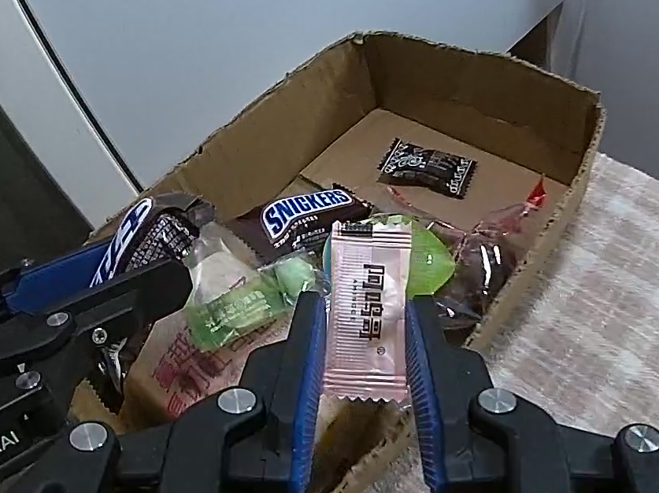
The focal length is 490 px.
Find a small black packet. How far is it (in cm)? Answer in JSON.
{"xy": [426, 165], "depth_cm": 26.6}
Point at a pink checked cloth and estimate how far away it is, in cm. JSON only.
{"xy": [631, 318], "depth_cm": 19.4}
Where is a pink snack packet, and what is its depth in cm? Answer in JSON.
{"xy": [364, 318], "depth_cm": 12.4}
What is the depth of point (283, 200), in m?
0.228
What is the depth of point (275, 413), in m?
0.077
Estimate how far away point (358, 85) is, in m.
0.312
